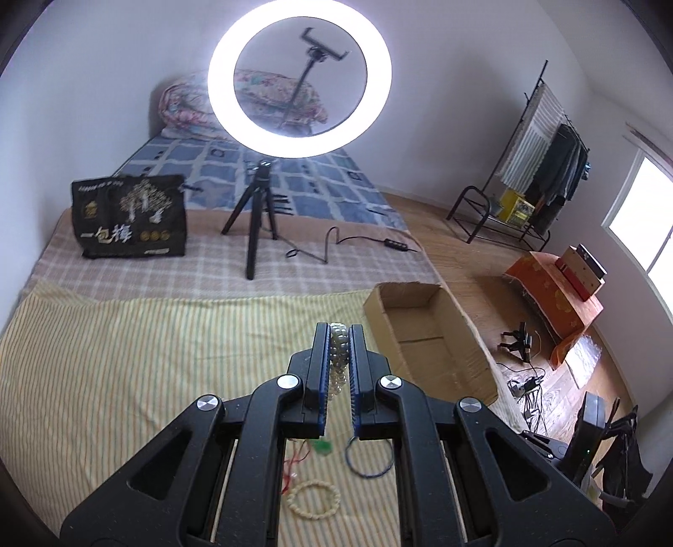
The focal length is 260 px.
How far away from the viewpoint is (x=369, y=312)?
0.430m

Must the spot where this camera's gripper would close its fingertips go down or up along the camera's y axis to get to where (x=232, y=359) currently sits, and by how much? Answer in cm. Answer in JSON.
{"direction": "down", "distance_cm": 9.0}

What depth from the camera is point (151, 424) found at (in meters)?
0.199

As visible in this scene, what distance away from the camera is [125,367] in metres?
0.230

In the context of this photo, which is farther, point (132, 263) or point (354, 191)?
point (354, 191)

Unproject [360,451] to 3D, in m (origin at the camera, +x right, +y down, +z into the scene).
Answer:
(0.030, 0.237, 0.269)

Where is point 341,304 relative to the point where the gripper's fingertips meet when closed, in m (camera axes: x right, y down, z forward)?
(0.008, 0.033, 0.322)

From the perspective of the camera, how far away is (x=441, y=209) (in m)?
2.108

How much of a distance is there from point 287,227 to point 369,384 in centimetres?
52.8

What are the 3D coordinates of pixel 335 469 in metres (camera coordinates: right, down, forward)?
(-0.003, 0.245, 0.242)

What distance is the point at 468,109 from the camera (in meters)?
1.524

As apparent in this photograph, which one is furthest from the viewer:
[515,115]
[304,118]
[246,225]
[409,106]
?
[515,115]

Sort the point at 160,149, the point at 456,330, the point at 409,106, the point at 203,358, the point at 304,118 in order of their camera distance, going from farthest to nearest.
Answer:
1. the point at 409,106
2. the point at 304,118
3. the point at 160,149
4. the point at 456,330
5. the point at 203,358

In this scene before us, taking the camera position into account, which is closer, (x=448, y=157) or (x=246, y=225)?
(x=246, y=225)

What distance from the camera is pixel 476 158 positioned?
1864mm

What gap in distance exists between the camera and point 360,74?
296mm

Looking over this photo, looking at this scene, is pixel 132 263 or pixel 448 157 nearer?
pixel 132 263

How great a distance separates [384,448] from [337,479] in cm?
7.8

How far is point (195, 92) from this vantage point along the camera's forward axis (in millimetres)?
720

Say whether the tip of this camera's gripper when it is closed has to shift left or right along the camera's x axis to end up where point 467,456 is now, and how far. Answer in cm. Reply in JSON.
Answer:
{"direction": "right", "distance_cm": 3.4}

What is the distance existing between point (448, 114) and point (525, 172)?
792 millimetres

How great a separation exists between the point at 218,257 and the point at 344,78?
1.393 meters

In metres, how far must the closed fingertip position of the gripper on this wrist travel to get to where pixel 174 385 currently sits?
0.259

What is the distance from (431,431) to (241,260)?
0.450 m

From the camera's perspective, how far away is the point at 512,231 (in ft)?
7.872

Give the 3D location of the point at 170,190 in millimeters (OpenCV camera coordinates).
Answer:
(-270, -121, 343)

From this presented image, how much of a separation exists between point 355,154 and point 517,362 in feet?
5.191
